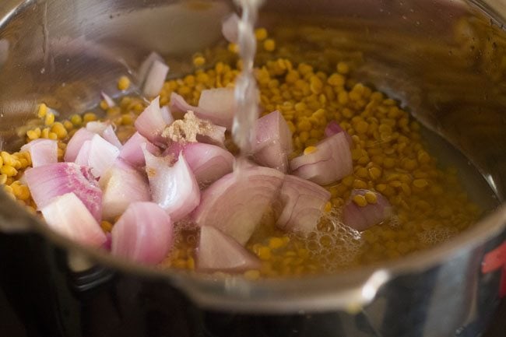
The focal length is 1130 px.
**What's the z-distance of the surface at (53,57) from the camera?
A: 60.9 cm
B: 42.6 cm**
B: 42.6 cm

**Find out if the chopped onion near (239,201) is farther than 90 cm from the camera
A: Yes
B: No**
B: No

**Estimate the true distance between the chopped onion near (239,201) and the surface at (53,57).
A: 4.7 cm
B: 9.3 cm**
B: 9.3 cm

**Taking depth into account, what's the distance between the surface at (487,178) and the surface at (371,278)?
A: 4.1 cm
B: 13.9 cm
C: 7.5 cm
D: 25.8 cm**
B: 13.9 cm

**Along the viewing direction, how far away is the surface at (484,277)?
A: 34.3 cm
B: 16.1 cm**
A: 34.3 cm

